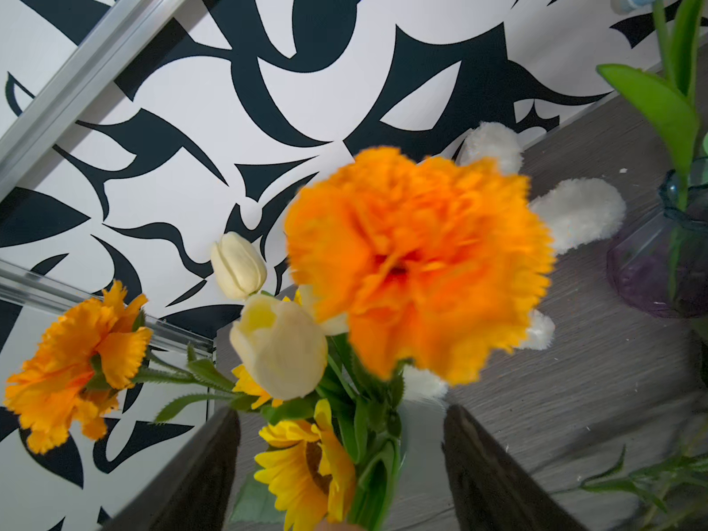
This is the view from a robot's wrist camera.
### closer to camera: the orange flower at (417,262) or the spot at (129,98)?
the orange flower at (417,262)

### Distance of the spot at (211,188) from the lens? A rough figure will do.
40 cm

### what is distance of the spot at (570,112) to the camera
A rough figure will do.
47 cm

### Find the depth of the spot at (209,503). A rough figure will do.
7 cm

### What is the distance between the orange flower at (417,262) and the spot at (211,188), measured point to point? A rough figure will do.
39 cm

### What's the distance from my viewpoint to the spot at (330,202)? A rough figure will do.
9 cm

